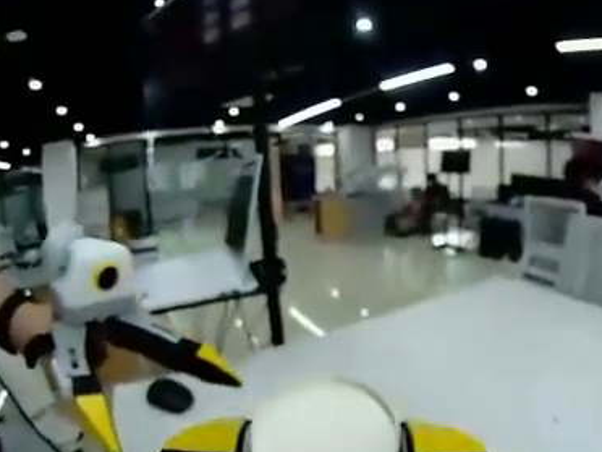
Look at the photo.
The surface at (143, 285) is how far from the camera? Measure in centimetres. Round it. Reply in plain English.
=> In camera coordinates, the surface at (143, 285) has a depth of 70 centimetres.
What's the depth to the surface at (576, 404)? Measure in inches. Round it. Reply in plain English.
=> Looking through the camera, the surface at (576, 404) is about 14 inches away.
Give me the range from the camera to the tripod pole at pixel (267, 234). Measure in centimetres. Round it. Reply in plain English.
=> In this image, the depth of the tripod pole at pixel (267, 234) is roughly 80 centimetres.
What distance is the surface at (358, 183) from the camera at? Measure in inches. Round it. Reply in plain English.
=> The surface at (358, 183) appears at a camera distance of 224 inches.
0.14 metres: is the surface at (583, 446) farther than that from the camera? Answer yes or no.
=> yes
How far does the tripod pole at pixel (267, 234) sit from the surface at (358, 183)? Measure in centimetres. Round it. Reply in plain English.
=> The actual distance between the surface at (358, 183) and the tripod pole at pixel (267, 234) is close to 504 centimetres.
